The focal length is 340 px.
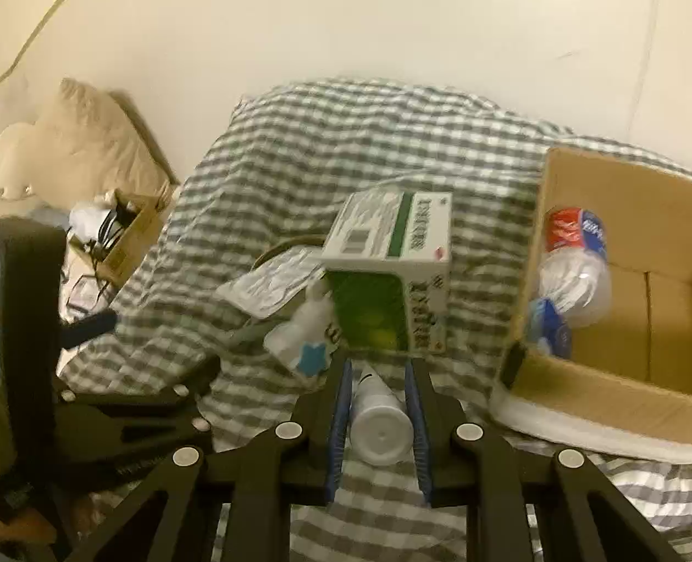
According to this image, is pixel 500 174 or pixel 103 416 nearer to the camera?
pixel 103 416

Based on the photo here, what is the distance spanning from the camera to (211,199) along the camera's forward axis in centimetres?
34.6

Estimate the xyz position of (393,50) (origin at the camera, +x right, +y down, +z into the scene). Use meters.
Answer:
(0.051, -0.282, 0.343)

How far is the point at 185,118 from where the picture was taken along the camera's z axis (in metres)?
0.554

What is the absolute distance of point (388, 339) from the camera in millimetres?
238

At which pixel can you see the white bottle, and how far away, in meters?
(378,419), 0.088 meters

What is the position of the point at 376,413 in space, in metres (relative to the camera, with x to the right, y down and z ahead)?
(0.008, 0.037, 0.089)

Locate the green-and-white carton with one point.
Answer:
(395,262)

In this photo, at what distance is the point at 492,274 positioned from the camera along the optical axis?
0.277 meters

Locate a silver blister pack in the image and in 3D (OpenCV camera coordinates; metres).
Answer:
(274, 284), at (-0.054, 0.003, 0.255)

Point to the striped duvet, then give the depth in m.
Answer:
(378, 543), 0.132 m

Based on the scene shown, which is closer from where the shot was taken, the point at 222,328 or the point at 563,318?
the point at 563,318

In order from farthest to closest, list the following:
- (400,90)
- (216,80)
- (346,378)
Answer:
(216,80) → (400,90) → (346,378)

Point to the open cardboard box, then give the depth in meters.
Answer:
(653, 389), 0.089 meters

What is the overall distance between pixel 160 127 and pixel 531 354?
0.764m

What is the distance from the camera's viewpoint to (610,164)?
0.183m

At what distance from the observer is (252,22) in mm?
364

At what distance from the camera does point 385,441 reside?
0.289 ft

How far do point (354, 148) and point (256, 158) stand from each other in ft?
0.345

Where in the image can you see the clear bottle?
[576,262]

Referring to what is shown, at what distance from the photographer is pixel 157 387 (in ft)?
0.757

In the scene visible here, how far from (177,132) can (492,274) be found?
0.649 metres

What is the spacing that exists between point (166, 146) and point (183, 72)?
0.703ft
